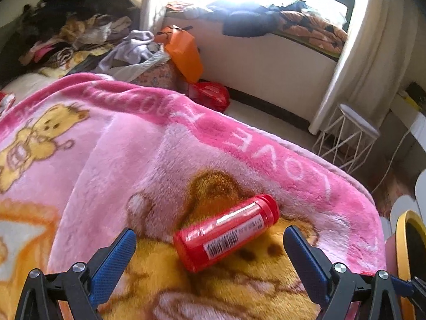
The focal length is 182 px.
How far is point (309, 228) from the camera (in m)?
0.18
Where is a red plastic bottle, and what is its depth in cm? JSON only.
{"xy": [226, 233], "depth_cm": 13.1}
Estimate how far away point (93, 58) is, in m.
0.90
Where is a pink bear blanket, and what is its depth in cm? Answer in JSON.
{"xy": [148, 146], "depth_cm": 19.0}
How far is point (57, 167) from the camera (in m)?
0.17
